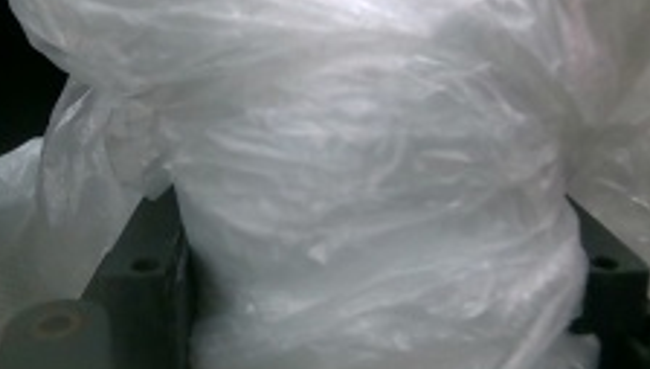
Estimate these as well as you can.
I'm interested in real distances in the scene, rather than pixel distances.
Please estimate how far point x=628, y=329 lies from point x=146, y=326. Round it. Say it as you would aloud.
Six centimetres
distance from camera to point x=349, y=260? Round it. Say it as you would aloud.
Eight centimetres
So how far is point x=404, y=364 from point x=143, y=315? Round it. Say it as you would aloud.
Three centimetres
